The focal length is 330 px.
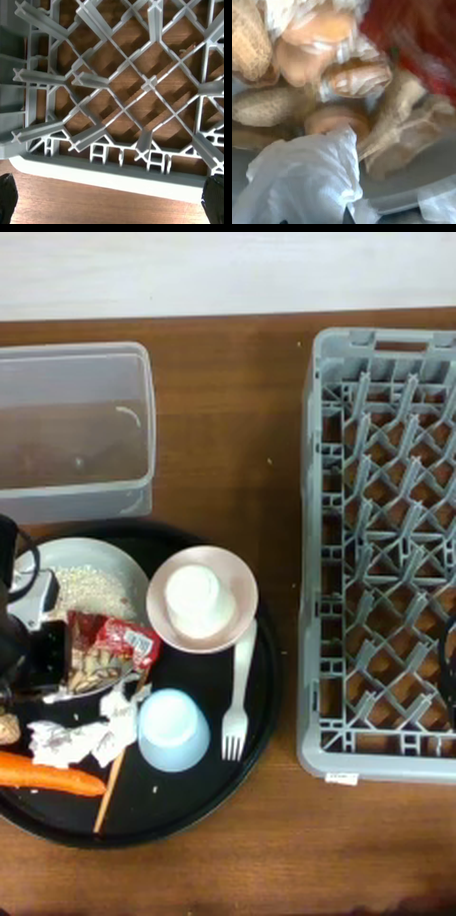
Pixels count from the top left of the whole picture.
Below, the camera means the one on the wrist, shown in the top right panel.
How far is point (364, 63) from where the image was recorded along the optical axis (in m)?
0.095

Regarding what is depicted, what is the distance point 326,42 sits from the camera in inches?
3.37

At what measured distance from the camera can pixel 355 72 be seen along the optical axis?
9.5 centimetres

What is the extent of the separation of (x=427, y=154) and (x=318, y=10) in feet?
0.239

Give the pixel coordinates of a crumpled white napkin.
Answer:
(300,181)

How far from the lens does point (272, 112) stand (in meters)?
0.100

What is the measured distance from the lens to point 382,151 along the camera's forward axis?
11.9cm

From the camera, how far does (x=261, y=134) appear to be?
108 mm

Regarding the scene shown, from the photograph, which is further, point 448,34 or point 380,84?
point 380,84

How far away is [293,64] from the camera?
3.50 inches

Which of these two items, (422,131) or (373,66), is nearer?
(373,66)

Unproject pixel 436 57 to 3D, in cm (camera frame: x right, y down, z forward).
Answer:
(2.1, -1.2, 7.6)

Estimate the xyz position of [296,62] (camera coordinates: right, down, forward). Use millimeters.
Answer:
(-13, -14, 89)

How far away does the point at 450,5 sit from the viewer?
0.067 metres

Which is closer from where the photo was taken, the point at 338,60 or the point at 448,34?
the point at 448,34

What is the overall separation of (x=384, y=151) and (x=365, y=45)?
0.142 ft
